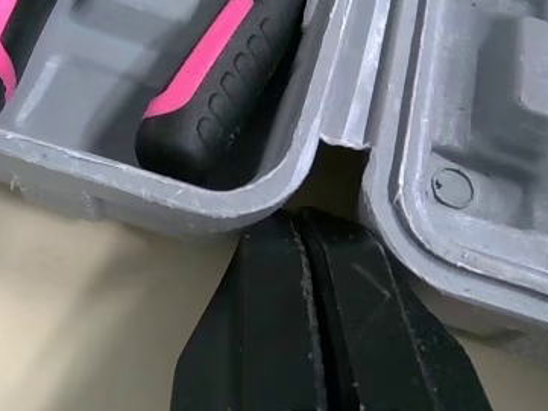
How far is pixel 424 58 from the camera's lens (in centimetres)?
9.1

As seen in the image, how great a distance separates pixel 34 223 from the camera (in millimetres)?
90

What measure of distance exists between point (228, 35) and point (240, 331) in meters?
0.046

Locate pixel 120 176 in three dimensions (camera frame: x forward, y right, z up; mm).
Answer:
(77, -20, 4)

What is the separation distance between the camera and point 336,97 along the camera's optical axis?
8.6cm

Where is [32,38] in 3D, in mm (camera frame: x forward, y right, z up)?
(92, -38, 27)

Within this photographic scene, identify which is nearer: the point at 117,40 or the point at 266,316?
the point at 266,316

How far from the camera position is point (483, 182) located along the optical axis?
10.5cm

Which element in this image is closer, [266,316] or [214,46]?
[266,316]

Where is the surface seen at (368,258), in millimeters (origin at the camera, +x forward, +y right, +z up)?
(77, 12, -7)

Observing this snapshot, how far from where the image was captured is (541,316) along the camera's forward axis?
0.254 feet

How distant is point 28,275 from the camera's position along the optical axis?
87 millimetres

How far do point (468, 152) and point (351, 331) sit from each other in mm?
53

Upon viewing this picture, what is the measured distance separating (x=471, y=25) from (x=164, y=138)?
2.81 inches

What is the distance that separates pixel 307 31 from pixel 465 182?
3.7cm

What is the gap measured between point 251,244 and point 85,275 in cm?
2.6

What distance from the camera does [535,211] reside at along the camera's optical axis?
105mm

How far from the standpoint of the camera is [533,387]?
0.306ft

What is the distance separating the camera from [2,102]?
0.087 metres

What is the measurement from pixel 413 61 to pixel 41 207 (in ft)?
0.200

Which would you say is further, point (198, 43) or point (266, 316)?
point (198, 43)
